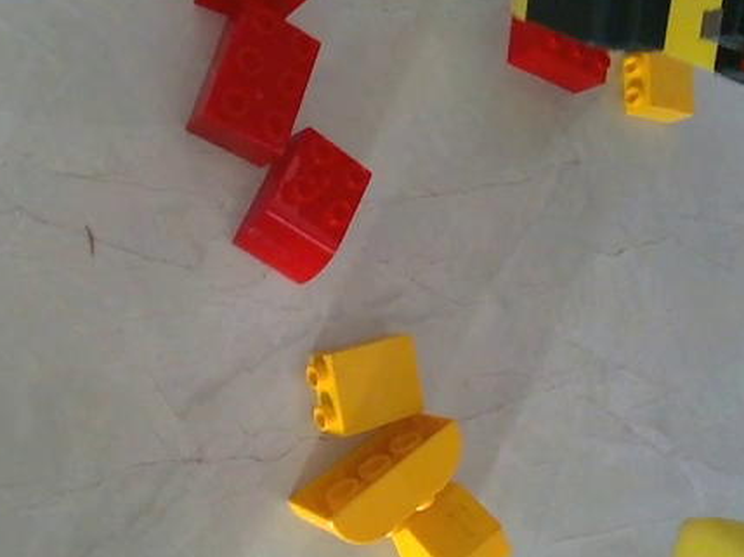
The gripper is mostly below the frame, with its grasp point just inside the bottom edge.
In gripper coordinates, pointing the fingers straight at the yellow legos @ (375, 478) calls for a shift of 1.8 centimeters right and 9.3 centimeters down.
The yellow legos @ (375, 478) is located 15.6 centimeters from the end effector's fingertips.
